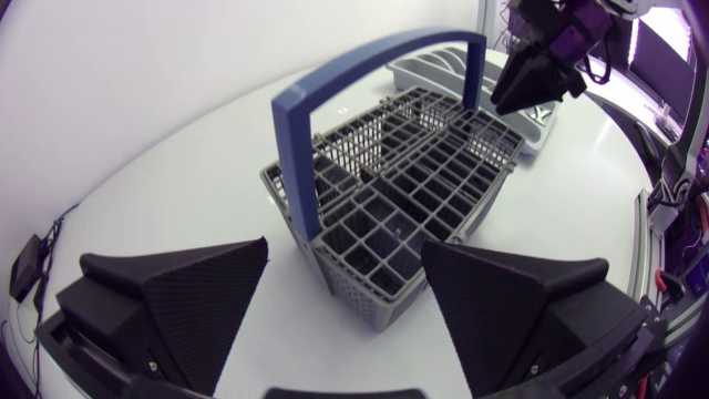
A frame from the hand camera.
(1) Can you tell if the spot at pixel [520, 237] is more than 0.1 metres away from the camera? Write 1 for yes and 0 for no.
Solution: 1
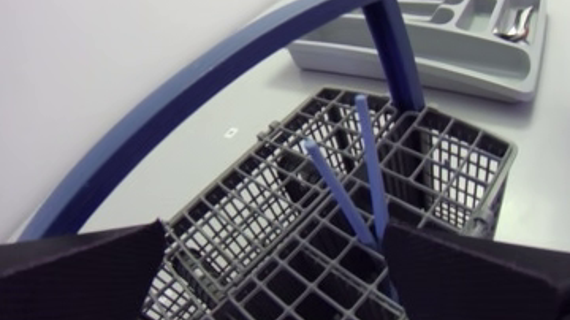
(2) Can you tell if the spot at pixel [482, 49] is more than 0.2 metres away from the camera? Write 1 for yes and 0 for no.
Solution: 1
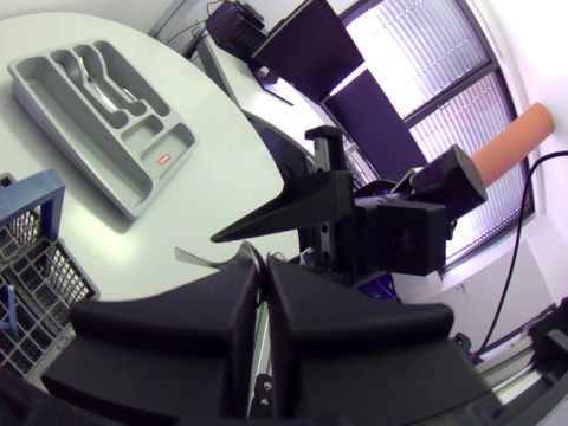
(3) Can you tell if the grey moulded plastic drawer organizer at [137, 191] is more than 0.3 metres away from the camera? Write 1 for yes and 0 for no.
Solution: 1
